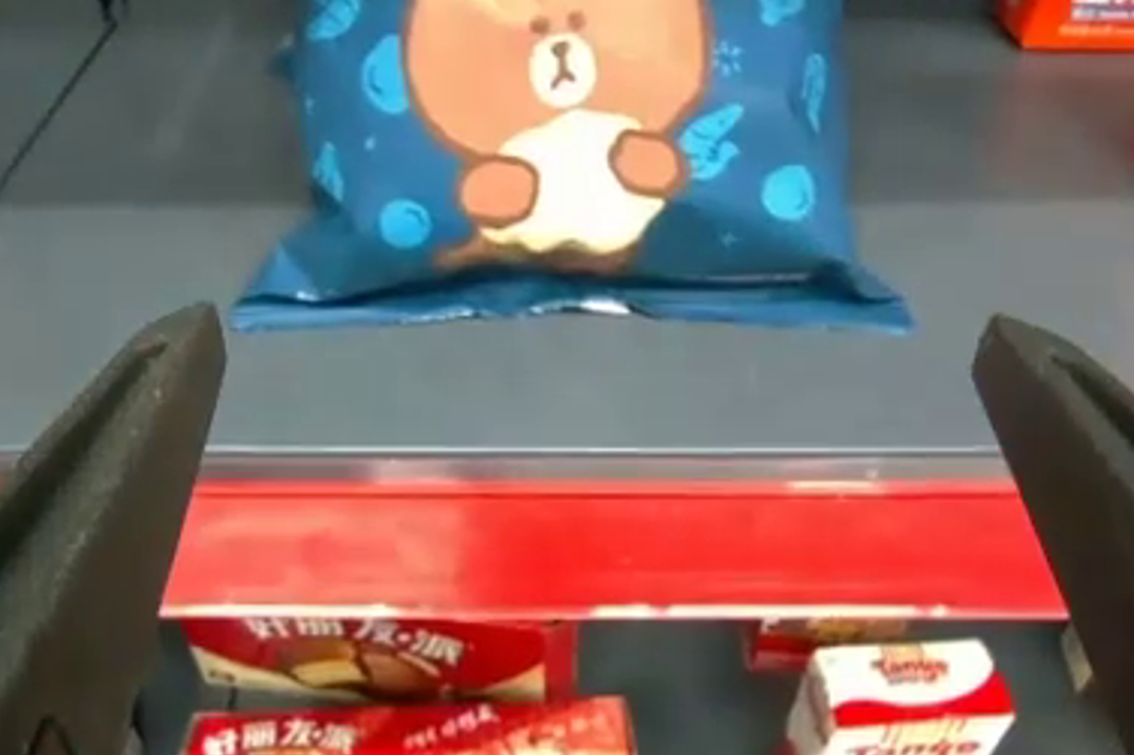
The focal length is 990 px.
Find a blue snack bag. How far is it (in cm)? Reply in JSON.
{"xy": [563, 67], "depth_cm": 27.4}
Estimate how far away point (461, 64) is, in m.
0.273
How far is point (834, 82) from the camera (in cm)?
30.8
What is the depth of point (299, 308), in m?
0.318
